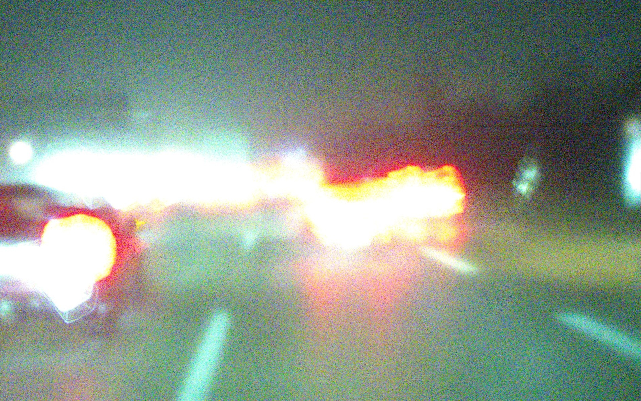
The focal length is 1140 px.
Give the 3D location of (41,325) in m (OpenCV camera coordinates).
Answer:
(-2.09, 0.97, 8.64)

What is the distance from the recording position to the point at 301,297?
14.4 m

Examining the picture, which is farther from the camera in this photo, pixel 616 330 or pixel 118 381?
pixel 616 330

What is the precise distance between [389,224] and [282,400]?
494 inches

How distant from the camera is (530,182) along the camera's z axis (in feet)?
214

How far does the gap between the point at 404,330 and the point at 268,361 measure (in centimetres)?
238

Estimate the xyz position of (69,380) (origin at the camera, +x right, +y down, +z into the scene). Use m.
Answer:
(-1.86, 1.37, 8.58)

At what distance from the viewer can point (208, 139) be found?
6260cm

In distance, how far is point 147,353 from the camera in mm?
9839

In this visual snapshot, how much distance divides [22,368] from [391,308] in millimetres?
5329

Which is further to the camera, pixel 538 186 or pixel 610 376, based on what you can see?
pixel 538 186

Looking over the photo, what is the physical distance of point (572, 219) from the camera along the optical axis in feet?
159

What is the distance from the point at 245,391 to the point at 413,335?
10.2ft

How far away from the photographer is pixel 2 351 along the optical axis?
8.70m

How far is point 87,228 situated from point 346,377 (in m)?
2.29

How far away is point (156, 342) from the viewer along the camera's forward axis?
34.9 ft

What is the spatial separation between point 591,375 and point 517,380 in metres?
0.60

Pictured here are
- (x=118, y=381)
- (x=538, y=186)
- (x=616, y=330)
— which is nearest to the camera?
(x=118, y=381)

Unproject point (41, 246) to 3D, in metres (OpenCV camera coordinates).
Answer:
(-2.13, 0.39, 8.80)

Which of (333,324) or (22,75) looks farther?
(22,75)

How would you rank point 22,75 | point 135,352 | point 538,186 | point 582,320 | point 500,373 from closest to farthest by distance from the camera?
point 500,373
point 135,352
point 582,320
point 22,75
point 538,186

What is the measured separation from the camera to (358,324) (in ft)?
38.6

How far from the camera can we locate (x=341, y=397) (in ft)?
26.3
